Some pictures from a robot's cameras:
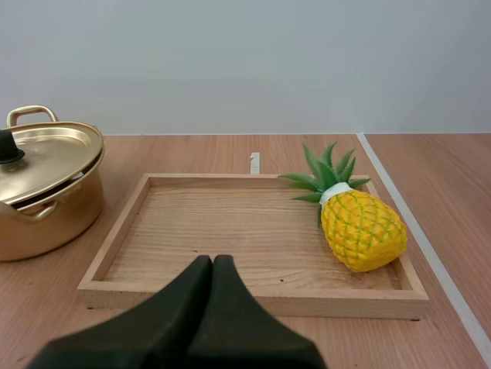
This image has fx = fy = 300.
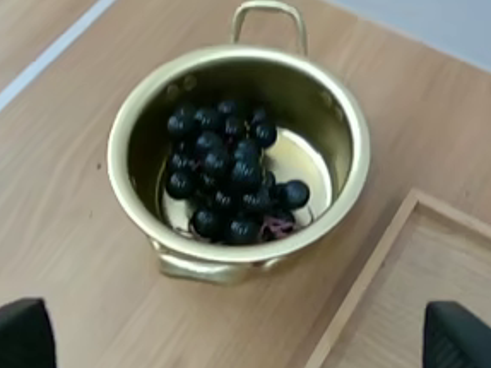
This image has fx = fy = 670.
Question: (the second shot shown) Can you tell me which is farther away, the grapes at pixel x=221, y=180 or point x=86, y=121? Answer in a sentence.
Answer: That would be point x=86, y=121.

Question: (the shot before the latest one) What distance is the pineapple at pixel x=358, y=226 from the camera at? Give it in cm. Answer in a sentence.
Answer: The camera is 22.3cm from the pineapple at pixel x=358, y=226.

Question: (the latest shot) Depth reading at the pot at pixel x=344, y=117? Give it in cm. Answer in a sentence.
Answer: The pot at pixel x=344, y=117 sits about 40.0cm away.

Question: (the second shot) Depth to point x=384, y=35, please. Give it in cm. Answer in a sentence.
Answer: The camera is 51.3cm from point x=384, y=35.

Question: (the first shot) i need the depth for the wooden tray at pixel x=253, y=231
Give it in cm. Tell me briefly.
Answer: Somewhere near 29.5cm.

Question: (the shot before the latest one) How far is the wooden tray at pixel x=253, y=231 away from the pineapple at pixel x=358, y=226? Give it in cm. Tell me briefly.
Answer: Close to 10.6cm.

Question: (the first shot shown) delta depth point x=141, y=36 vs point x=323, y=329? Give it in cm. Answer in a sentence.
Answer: Depth difference is 18.4cm.

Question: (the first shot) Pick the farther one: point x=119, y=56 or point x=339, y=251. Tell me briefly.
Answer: Point x=119, y=56, I'd say.

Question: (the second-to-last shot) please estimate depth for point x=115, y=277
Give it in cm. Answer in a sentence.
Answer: It's about 25.3cm away.

